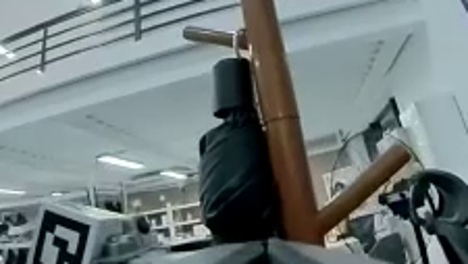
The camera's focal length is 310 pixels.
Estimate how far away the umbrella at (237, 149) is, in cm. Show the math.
Real size: about 5.2 cm
Opposite edges: (201, 157), (266, 144)
Apparent size = sqrt((266 - 201)^2 + (157 - 144)^2) = 66 px
Depth = focal length * real size / apparent size = 310 * 5.2 / 66 = 24.4 cm
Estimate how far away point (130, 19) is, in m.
3.115
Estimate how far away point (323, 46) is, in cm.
264.6
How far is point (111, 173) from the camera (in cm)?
496.6
